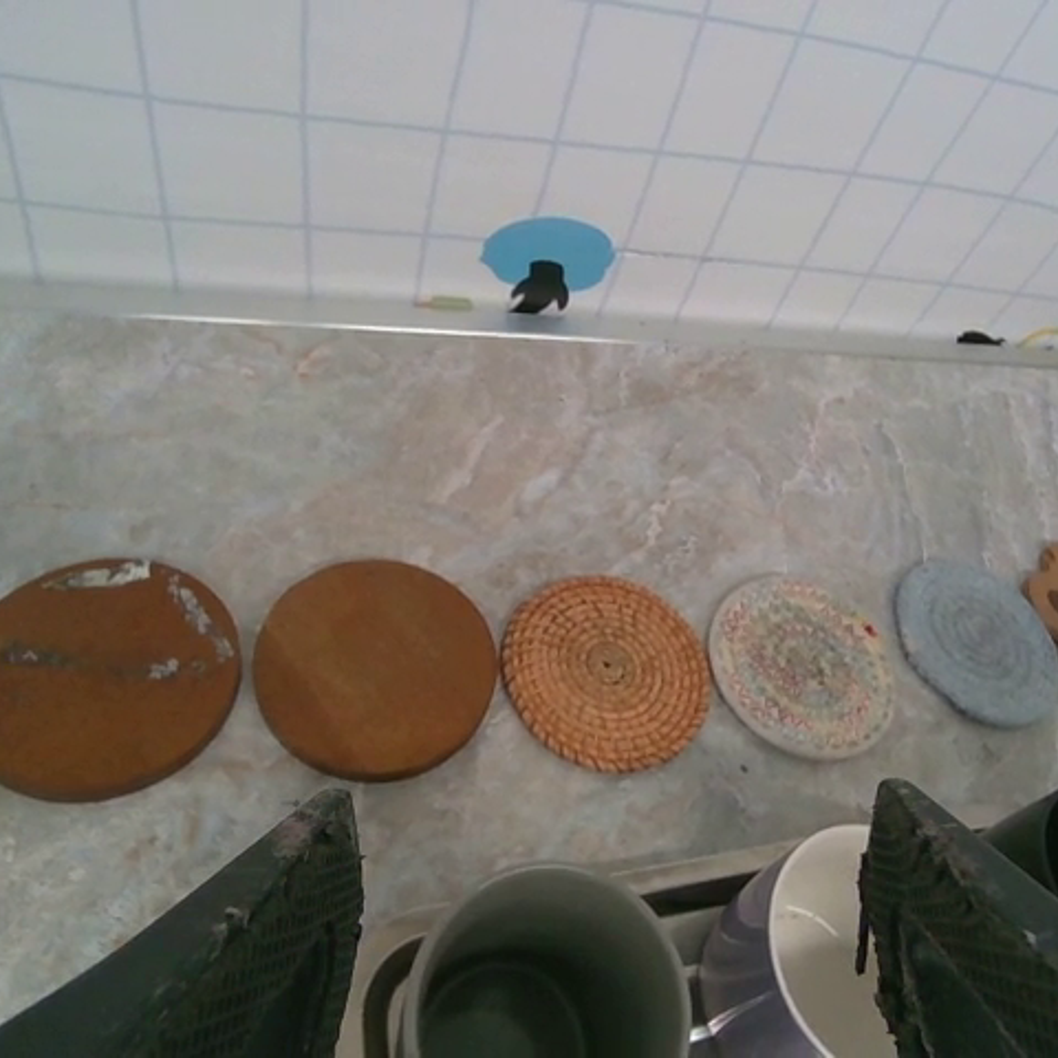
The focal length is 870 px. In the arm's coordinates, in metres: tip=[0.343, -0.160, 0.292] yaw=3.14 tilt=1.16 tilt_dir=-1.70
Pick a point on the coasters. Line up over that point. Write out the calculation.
Coasters: at (605, 673)
Going straight down, the gripper lands: below the picture
Error right in the picture ≈ 0.077 m
Error up in the picture ≈ 0.176 m
Picture right, in the arm's axes = (cos(yaw), sin(yaw)) = (cos(3.14), sin(3.14)) = (-1.000, 0.002)
Picture up, in the arm's axes = (-sin(yaw), cos(yaw)) = (-0.002, -1.000)
Move = error right * picture right + error up * picture up = 0.077 * (-1.000, 0.002) + 0.176 * (-0.002, -1.000) = (-0.077, -0.176) m
Goal = tip + move = (0.343, -0.160) + (-0.077, -0.176) = (0.266, -0.336) m
Length of the move = sqrt((-0.077)^2 + (-0.176)^2) = 0.192 m
Lined up before moving (within 0.02 m)? 0.192 >= 0.02, so no
